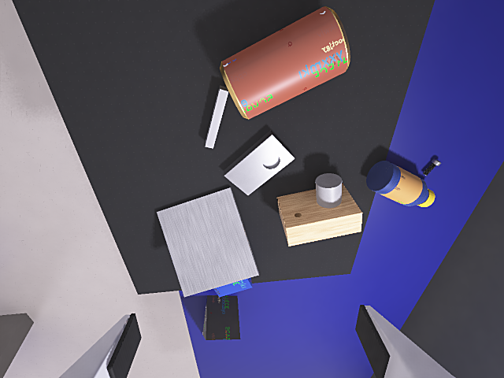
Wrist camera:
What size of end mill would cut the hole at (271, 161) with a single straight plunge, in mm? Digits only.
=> 25
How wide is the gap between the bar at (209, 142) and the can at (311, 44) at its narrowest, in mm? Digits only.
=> 5
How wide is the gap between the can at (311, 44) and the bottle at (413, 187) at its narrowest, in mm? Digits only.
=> 162
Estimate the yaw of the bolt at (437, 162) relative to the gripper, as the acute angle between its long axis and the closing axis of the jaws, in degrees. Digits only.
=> 63
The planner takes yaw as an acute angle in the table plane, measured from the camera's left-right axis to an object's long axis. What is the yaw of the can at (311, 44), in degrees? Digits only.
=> 25
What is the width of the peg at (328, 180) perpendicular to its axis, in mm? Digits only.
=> 36
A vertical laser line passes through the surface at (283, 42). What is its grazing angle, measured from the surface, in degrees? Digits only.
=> 37
